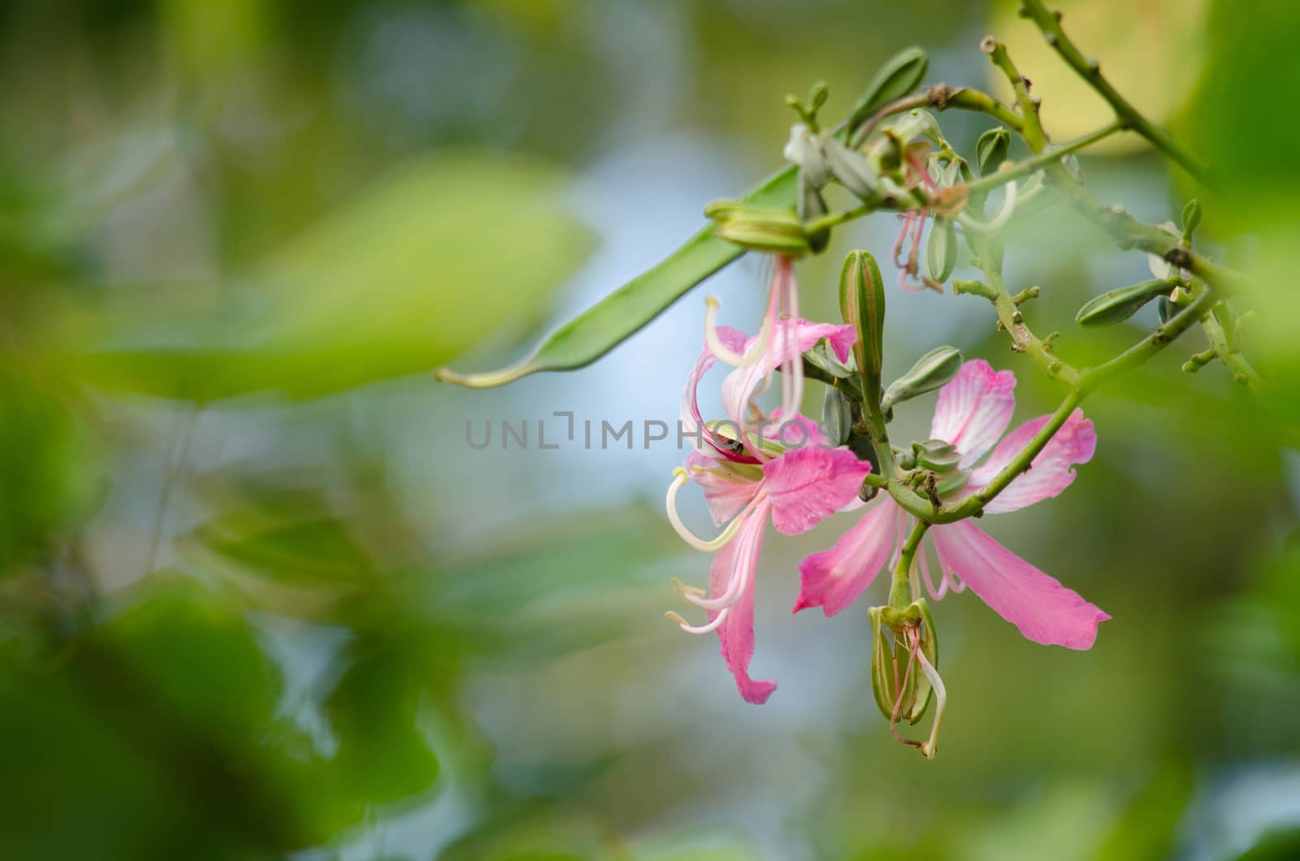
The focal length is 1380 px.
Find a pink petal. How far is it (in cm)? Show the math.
Position in the image: (743, 607)
Edge pixels: (745, 521), (745, 701)
Size in the image = 701 - 521 = 180 px
Real size ≈ 3.1 cm
Depth = focal length × real size / size in the image = 1380 × 3.1 / 180 = 23.8 cm
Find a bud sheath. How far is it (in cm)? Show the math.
Position in the image: (864, 318)
Edge pixels: (858, 251), (875, 410)
Size in the image = √((875 - 858)² + (410 - 251)²) = 160 px
Real size ≈ 2.6 cm
Depth = focal length × real size / size in the image = 1380 × 2.6 / 160 = 22.4 cm
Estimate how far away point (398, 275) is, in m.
0.319
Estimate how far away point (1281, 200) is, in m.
0.149
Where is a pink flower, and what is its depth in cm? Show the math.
Position in the image: (757, 476)
Edge pixels: (741, 694), (784, 320)
Size in the image = √((784 - 741)² + (694 - 320)²) = 376 px
Real size ≈ 6.5 cm
Depth = focal length × real size / size in the image = 1380 × 6.5 / 376 = 23.9 cm
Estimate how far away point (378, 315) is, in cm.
30.2
